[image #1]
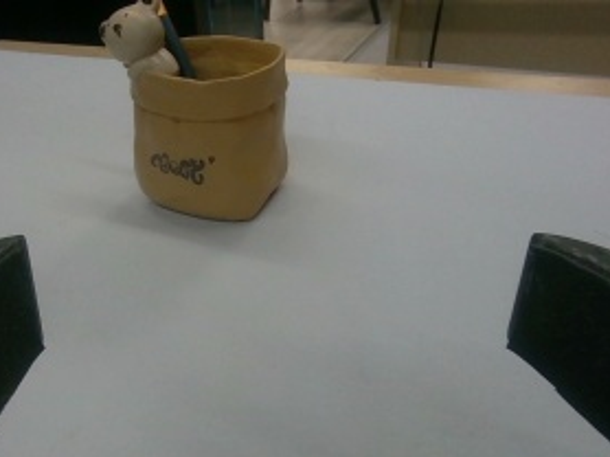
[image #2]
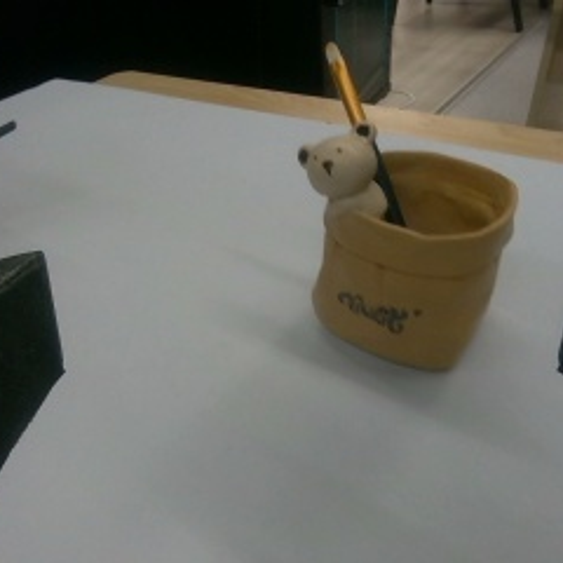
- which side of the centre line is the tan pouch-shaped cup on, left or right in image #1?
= left
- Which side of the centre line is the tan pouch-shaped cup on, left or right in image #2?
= right
